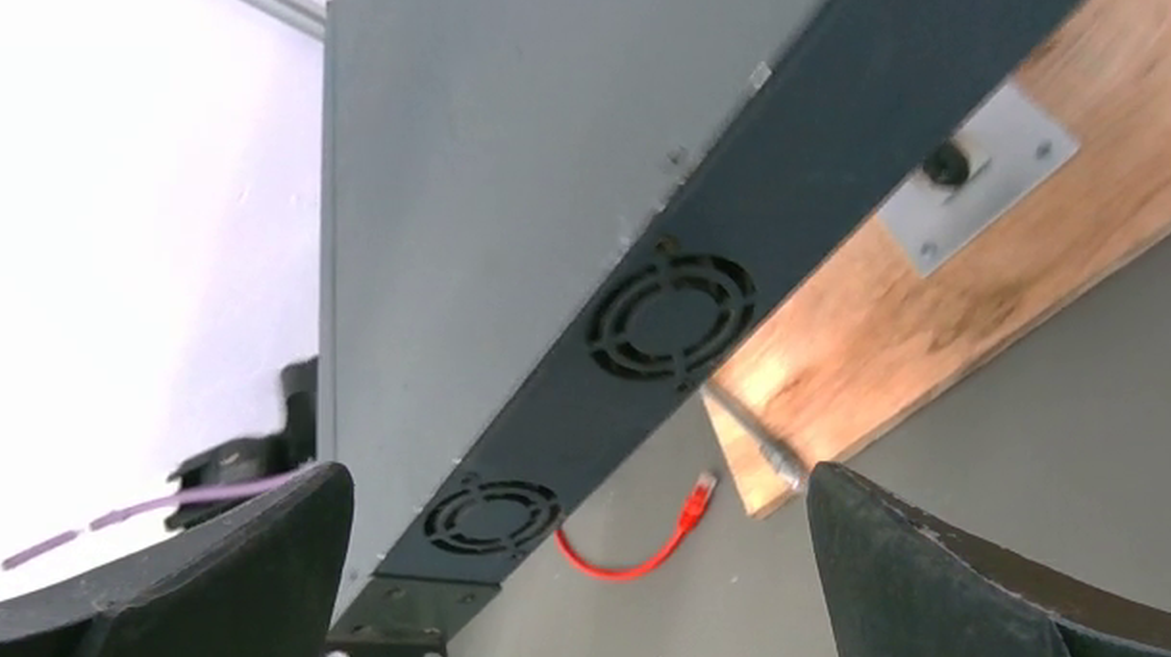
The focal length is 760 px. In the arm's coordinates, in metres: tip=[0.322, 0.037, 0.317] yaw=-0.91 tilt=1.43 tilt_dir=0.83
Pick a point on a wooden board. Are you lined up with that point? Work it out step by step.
Wooden board: at (872, 339)
Going straight down, the gripper lands at: (1111, 630)
Gap right in the picture ≈ -0.076 m
Gap up in the picture ≈ 0.176 m
Picture right, in the arm's axes = (cos(yaw), sin(yaw)) = (cos(-0.91), sin(-0.91)) = (0.614, -0.790)
Picture up, in the arm's axes = (-sin(yaw), cos(yaw)) = (0.790, 0.614)
Move = gap right * picture right + gap up * picture up = -0.076 * (0.614, -0.790) + 0.176 * (0.790, 0.614) = (0.092, 0.168) m
Goal = tip + move = (0.322, 0.037) + (0.092, 0.168) = (0.414, 0.205) m
Distance to move = sqrt(0.092^2 + 0.168^2) = 0.192 m
Lined up (within 0.02 m)? 0.192 >= 0.02, so no
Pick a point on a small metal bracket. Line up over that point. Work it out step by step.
Small metal bracket: at (1012, 146)
Going straight down, the gripper lands at: (1111, 630)
Gap right in the picture ≈ 0.029 m, ignoring height (the point only appears left of the landing spot because of the viewpoint)
Gap up in the picture ≈ 0.249 m
Picture right, in the arm's axes = (cos(yaw), sin(yaw)) = (cos(-0.91), sin(-0.91)) = (0.614, -0.790)
Picture up, in the arm's axes = (-sin(yaw), cos(yaw)) = (0.790, 0.614)
Move = gap right * picture right + gap up * picture up = 0.029 * (0.614, -0.790) + 0.249 * (0.790, 0.614) = (0.215, 0.130) m
Goal = tip + move = (0.322, 0.037) + (0.215, 0.130) = (0.537, 0.167) m
Distance to move = sqrt(0.215^2 + 0.130^2) = 0.251 m
Lined up before the move (within 0.02 m)? 0.251 >= 0.02, so no
